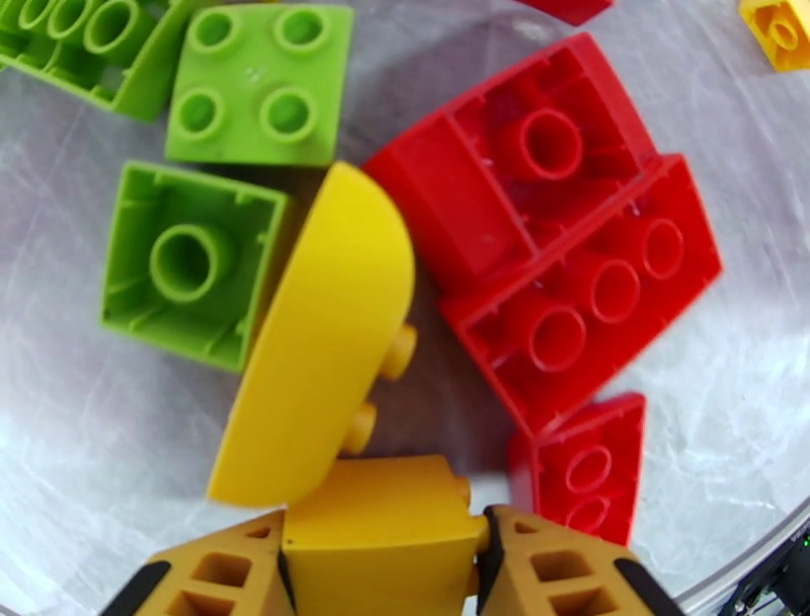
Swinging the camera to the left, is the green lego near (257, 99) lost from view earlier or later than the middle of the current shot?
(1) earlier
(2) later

2

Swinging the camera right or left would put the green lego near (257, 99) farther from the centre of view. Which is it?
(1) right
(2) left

1

